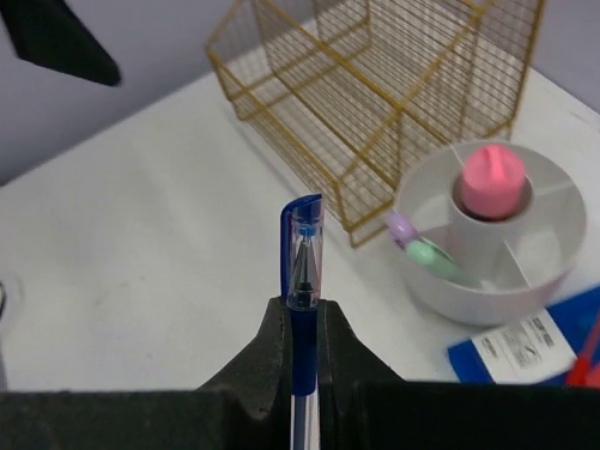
the blue capped pen @ (302, 262) observed depth: 0.131m
lens-to-point (423, 23) distance: 0.639m
point (277, 214) camera depth: 0.530m
point (362, 266) ↔ the blue capped pen @ (302, 262) distance: 0.349m
depth reading for point (362, 266): 0.474m
farther of point (528, 189) and point (351, 189): point (351, 189)
point (431, 354) depth estimate: 0.412m
range to point (232, 441): 0.035m
